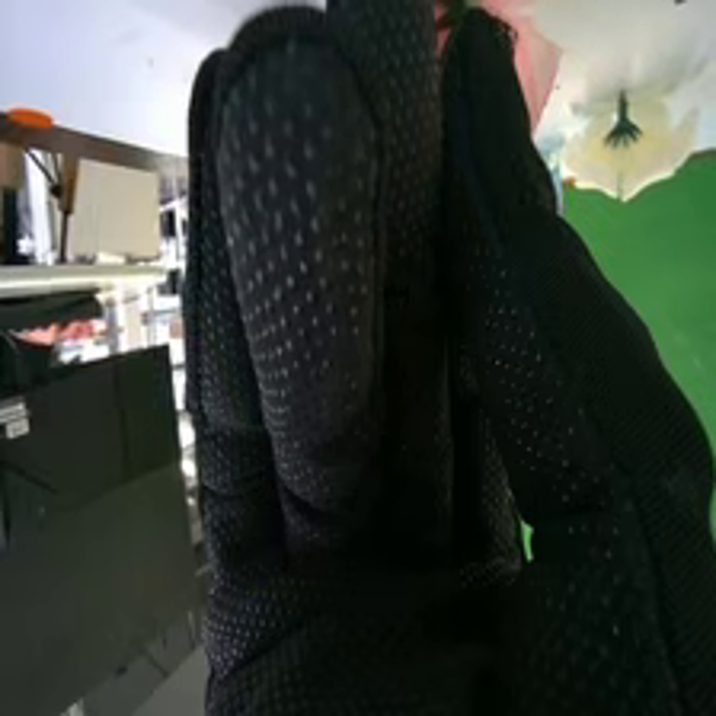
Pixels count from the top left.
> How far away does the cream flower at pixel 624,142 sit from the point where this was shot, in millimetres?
Roughly 160 millimetres.
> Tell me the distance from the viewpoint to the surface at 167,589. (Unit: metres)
0.806 metres from the camera.
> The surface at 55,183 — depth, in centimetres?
It's about 74.6 centimetres away.
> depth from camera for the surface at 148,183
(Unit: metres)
I'd say 1.887 metres.
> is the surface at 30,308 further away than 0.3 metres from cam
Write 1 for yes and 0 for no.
1
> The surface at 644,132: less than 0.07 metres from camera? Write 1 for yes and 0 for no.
0
